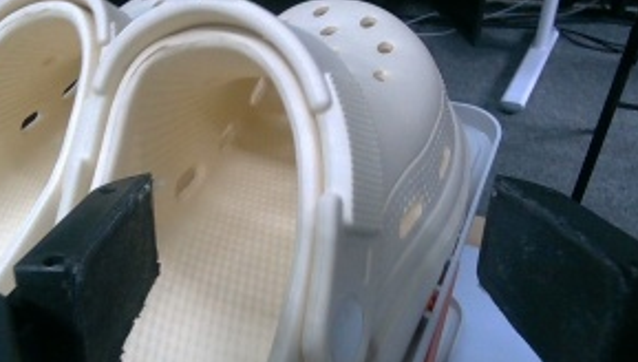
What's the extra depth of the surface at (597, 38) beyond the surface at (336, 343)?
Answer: about 160.5 cm
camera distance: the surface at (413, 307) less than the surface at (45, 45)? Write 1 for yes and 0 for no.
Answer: 1
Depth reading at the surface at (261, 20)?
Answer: about 12.4 cm
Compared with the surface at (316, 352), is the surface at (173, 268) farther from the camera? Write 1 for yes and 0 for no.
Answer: 1
